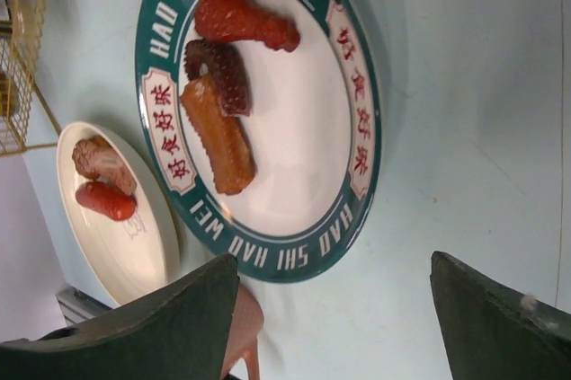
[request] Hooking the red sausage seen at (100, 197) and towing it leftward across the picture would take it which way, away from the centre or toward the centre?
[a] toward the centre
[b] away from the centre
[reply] b
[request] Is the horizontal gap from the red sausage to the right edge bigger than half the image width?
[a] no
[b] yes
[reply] b
